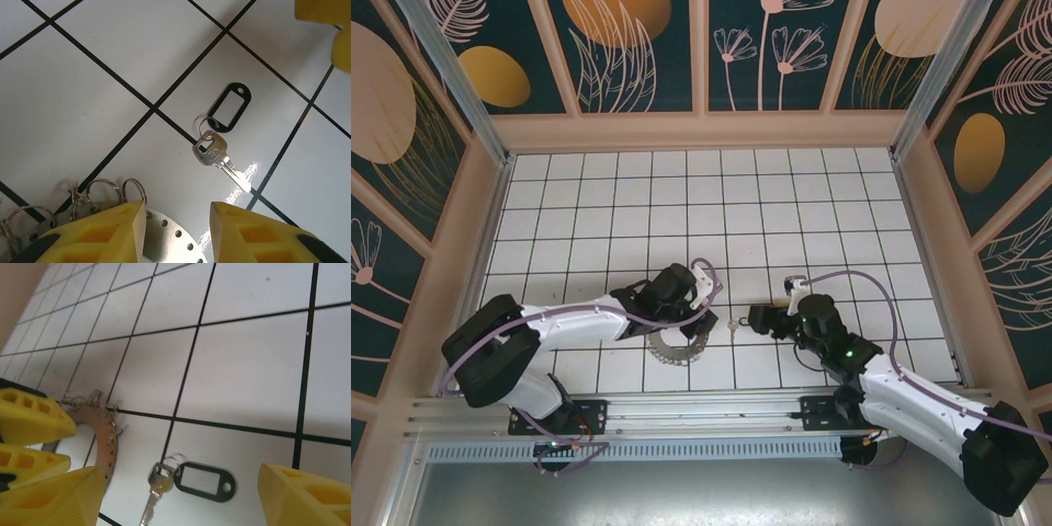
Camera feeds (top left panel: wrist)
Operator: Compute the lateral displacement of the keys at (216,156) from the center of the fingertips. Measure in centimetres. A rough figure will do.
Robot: right by 3 cm
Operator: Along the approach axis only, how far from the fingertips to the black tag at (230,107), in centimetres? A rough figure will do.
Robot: 9 cm
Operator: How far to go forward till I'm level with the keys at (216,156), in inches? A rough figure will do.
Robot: 3 in
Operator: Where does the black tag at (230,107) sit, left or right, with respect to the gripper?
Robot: right
